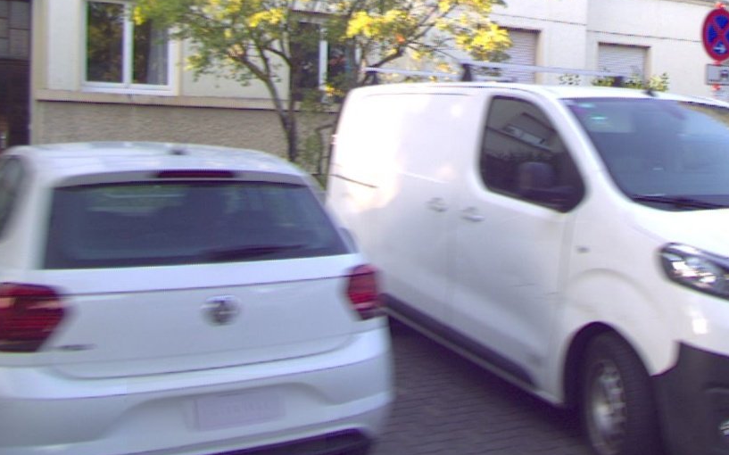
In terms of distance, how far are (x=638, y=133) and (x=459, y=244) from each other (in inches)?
53.7

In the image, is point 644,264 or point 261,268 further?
point 644,264

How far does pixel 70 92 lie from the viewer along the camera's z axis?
15.4 meters

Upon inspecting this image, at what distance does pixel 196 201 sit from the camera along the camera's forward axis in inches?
146

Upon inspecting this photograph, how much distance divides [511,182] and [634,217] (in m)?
0.82

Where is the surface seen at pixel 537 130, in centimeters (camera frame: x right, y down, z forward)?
(92, -49, 454)

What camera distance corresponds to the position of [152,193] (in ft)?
11.9

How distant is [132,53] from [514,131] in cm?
1501

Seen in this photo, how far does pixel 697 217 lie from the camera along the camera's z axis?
386 cm

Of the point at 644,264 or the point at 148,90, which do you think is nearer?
the point at 644,264

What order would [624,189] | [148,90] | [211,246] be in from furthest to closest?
[148,90] > [624,189] > [211,246]

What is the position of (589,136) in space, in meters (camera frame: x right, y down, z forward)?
(1.15, -0.44, 4.36)

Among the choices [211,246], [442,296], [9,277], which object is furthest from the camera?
[442,296]

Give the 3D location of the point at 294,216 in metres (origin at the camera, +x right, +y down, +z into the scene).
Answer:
(-0.31, -0.05, 4.07)

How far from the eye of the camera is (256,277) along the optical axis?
3.50m

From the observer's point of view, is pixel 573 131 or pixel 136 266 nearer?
pixel 136 266

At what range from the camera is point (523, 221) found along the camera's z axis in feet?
15.2

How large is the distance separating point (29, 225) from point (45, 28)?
42.1 ft

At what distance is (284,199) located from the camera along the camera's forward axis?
4169mm

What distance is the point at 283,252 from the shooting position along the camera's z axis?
144 inches

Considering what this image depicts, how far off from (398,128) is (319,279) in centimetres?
269

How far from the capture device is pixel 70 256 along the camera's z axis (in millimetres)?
3434

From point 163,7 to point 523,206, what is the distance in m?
8.16
